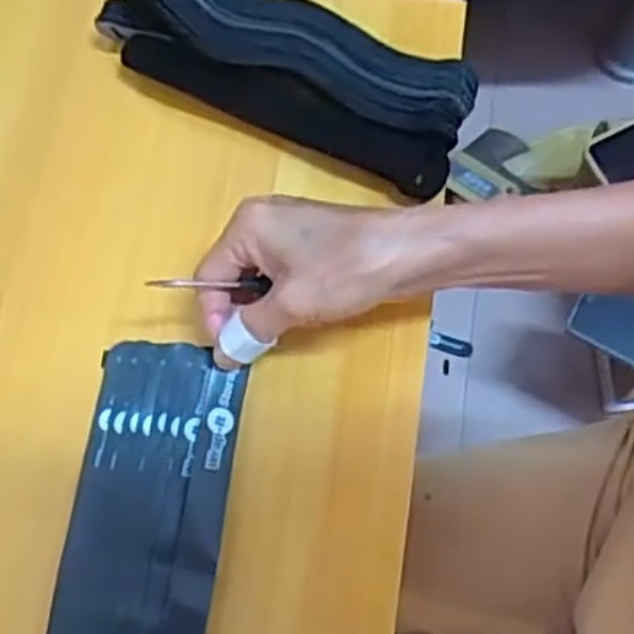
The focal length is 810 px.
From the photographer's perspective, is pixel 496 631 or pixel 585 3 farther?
pixel 585 3

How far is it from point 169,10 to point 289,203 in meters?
0.154

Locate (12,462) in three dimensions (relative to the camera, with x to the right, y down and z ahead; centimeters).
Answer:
(-15.6, 7.5, 41.7)

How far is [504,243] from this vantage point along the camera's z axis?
1.169 ft

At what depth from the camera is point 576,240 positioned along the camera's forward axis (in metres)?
0.361

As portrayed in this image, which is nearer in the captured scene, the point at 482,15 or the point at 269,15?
the point at 269,15

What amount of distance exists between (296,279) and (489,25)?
67.9 centimetres

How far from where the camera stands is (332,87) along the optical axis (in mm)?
444

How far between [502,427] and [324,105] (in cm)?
53.1

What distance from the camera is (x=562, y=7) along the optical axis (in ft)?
2.951

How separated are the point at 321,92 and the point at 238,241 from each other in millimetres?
118

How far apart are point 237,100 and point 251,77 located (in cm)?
1.7

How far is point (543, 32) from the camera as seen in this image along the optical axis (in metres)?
0.955

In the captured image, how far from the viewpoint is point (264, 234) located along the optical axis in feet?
1.210

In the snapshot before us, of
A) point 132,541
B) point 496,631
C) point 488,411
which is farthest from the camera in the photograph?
point 488,411

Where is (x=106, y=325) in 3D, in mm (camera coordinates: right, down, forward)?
(-113, 5, 439)

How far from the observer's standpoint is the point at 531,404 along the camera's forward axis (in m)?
0.910

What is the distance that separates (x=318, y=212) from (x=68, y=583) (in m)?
0.215

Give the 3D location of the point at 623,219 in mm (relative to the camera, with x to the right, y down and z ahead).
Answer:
(136, -43, 359)

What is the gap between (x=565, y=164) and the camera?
3.188 ft

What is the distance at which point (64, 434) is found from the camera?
0.417m

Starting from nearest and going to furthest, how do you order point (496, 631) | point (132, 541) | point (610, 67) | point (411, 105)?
1. point (132, 541)
2. point (411, 105)
3. point (496, 631)
4. point (610, 67)

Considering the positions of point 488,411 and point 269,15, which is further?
point 488,411
